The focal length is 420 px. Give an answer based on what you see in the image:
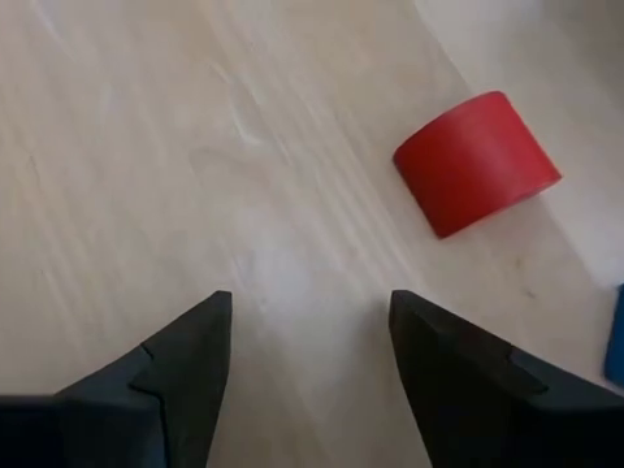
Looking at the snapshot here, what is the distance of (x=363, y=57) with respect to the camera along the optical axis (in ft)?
0.417

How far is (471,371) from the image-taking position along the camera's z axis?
0.072 meters

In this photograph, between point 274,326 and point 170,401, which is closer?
point 170,401

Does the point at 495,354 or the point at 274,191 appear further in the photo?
the point at 274,191

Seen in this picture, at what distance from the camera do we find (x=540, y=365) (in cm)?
7.0

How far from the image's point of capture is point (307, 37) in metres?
0.124

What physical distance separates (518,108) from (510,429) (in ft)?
0.341

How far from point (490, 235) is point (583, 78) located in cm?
6.8

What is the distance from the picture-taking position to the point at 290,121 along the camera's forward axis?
116 mm

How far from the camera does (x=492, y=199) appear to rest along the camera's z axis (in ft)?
0.347

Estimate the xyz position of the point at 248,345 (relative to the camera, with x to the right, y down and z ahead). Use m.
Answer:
(-0.015, 0.026, 0.098)

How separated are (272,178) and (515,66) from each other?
89 mm

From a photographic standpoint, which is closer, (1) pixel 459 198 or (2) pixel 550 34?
(1) pixel 459 198

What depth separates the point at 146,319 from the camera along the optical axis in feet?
0.310

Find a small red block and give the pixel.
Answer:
[476, 161]

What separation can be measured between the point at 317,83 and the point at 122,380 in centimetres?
9.4

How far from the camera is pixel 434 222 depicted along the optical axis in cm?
11.6

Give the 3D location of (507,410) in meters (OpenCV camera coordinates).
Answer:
(0.028, 0.026, 0.064)
